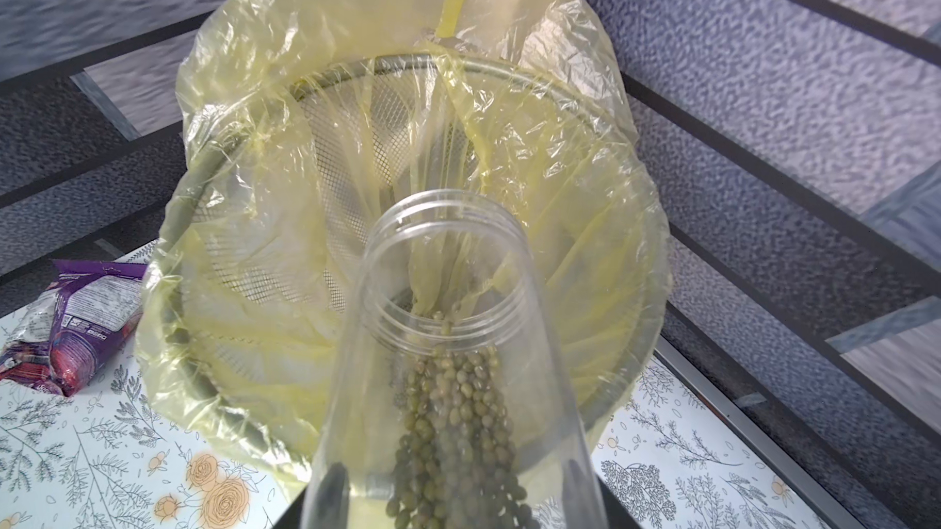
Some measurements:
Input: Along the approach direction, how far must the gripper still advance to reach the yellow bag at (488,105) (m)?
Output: Roughly 0.185 m.
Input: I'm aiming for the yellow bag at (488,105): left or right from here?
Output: The answer is right.
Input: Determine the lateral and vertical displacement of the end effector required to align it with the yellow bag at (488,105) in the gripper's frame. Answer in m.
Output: It's 0.023 m right and 0.084 m up in the gripper's frame.
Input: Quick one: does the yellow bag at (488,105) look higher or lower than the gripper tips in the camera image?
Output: In the camera image, the yellow bag at (488,105) appears higher than the gripper tips.
